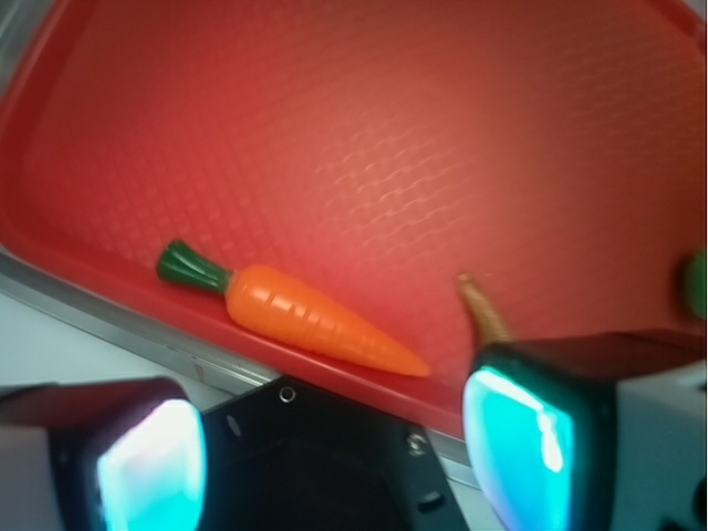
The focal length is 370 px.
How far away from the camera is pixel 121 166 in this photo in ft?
0.57

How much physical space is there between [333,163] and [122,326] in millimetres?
127

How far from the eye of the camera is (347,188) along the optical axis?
0.18 metres

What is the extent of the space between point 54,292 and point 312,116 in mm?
152

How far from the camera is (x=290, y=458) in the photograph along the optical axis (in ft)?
0.49

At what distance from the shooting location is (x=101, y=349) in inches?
6.65

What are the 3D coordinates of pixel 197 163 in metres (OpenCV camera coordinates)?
(-0.068, -0.053, 0.176)

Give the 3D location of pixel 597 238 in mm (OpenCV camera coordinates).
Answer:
(134, -17, 180)

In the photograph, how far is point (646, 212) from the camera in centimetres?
18.2

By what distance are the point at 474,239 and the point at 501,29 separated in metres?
0.12

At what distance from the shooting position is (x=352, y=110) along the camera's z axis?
0.18m

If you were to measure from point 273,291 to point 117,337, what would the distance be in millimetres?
83

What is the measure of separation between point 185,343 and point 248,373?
32 mm

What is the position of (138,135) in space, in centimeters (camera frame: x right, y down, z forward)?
(-9.8, -6.7, 17.6)

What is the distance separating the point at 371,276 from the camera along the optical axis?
175 millimetres

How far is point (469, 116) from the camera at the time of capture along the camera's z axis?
0.18 metres

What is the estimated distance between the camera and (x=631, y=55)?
188 mm

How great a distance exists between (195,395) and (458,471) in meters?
0.13
